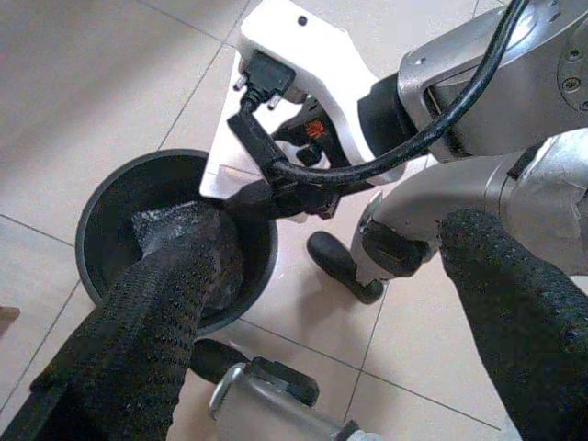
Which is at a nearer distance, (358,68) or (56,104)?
(358,68)

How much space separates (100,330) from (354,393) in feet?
2.482

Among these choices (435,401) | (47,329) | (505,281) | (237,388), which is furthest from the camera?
(435,401)

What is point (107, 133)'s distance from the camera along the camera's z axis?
727 millimetres

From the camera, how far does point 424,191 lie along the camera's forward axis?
0.347 meters

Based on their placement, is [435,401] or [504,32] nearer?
[504,32]

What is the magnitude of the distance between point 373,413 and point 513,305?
0.762 metres

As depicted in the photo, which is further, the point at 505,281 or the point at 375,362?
the point at 375,362

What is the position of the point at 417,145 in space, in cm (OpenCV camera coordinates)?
(4.8, -3.2, 15.5)

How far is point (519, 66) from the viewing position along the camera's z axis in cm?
15.1

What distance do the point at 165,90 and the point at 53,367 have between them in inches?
32.02

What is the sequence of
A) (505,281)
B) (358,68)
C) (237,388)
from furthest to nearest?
(237,388) > (358,68) > (505,281)

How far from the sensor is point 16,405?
1.959ft

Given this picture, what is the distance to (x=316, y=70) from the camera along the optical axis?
0.179 m

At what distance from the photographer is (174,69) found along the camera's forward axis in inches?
31.16

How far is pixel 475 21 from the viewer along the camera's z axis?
0.167 metres

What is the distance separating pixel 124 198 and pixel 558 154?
1.651ft

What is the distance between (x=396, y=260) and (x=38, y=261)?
0.610 metres

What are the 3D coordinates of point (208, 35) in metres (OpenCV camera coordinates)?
(-0.208, -0.419, 0.829)

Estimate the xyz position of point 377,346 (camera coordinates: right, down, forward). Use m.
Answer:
(0.153, 0.250, 0.757)

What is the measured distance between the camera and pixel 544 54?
146mm

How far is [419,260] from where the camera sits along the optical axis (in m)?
0.423

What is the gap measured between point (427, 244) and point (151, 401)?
386 millimetres
